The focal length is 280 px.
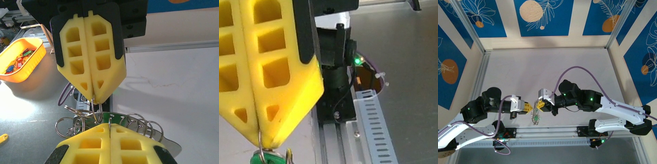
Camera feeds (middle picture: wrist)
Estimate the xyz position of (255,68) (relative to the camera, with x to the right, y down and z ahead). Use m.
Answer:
(-0.027, -0.005, 0.099)

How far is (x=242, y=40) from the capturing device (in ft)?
0.325

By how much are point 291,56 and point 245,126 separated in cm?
3.1

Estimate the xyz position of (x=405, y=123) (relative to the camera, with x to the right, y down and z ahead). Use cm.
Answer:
(13.3, 7.3, 50.7)

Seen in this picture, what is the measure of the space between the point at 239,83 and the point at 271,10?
30 mm

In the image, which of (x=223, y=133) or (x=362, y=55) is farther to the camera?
(x=362, y=55)

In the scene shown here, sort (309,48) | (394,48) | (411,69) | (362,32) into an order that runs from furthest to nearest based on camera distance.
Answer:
(362,32) → (394,48) → (411,69) → (309,48)

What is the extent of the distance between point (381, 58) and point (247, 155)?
0.354m

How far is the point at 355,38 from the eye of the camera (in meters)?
0.688

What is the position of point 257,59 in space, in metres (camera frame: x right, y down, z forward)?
(-0.026, -0.008, 0.099)

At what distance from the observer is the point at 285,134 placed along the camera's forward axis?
0.109 meters

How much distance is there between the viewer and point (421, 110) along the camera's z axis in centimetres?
52.7

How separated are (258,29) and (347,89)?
1.495 feet

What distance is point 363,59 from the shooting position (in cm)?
61.3

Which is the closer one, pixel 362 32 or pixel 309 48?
pixel 309 48

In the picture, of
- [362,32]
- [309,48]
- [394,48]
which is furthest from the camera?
[362,32]

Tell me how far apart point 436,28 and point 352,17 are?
0.201 meters

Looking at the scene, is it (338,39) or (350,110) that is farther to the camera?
(350,110)

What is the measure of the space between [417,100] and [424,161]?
12.9 cm

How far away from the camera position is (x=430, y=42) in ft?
2.190

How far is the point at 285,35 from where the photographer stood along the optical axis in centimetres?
9.9

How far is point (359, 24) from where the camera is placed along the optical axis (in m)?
0.730

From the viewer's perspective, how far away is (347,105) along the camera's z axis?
52.8cm
